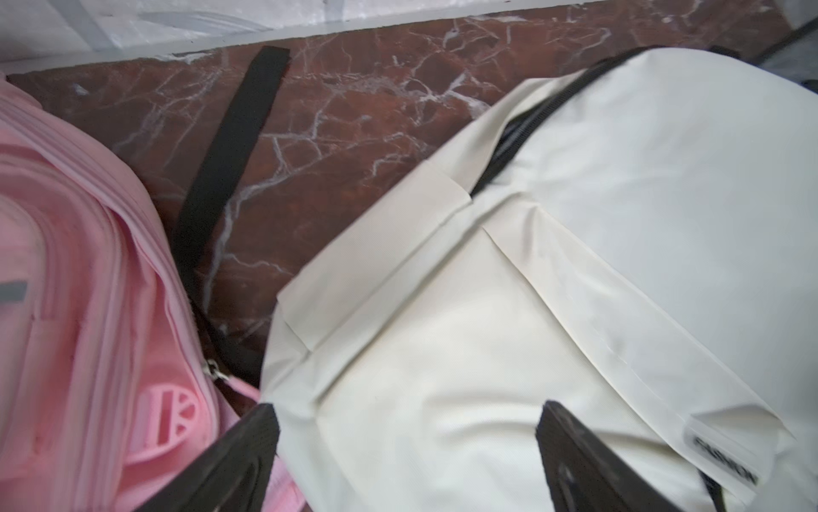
Q: Lateral shift needed to align the end effector with the zipper teeth near (509, 146)?
A: Roughly 81 mm to the right.
Q: I want to know the distance between the gripper fingertips and the pink backpack near (115, 409).
A: Around 160 mm, I'd say.
Q: Report the distance the zipper teeth near (509, 146) lies ahead of the fingertips along the gripper's heading.
A: 175 mm in the pointing direction.
